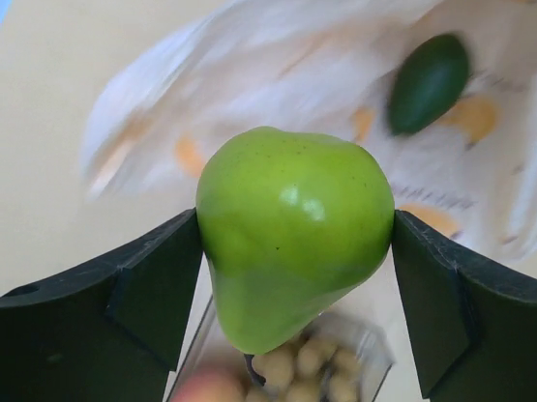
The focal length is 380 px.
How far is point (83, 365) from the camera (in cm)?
7.0
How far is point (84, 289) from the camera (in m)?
0.073
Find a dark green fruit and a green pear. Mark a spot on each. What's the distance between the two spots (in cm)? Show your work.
Dark green fruit: pixel (430, 83), depth ≈ 30.6 cm
Green pear: pixel (295, 227), depth ≈ 11.7 cm
Offset across the image ≈ 13.6 cm
Depth offset = 30.6 − 11.7 = 18.9 cm
Distance = √(offset across the image² + depth offset²) = √(13.6² + 18.9²) = 23.3 cm
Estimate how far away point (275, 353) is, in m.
0.309
